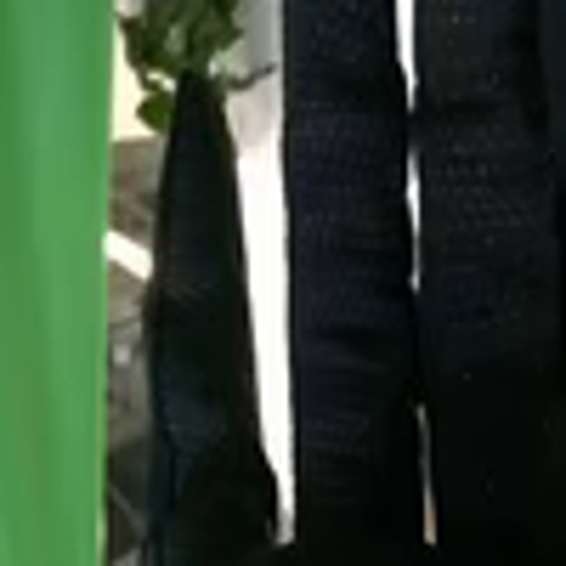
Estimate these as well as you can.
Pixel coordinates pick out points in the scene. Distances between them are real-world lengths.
[request] how far between the spot at pixel 104,42 and the spot at pixel 25,251
Tell me briefly.
[reply] Looks like 0.29 m.
[request] How far is the spot at pixel 25,251 from me, looking through this camera? Tell me briefly.
[reply] Around 1.34 m.
[request] Range to the spot at pixel 2,240? Tell me briefly.
[reply] Approximately 1.31 m.
[request] Say the depth of the spot at pixel 93,472. Tell me briefly.
[reply] 1.48 m from the camera.
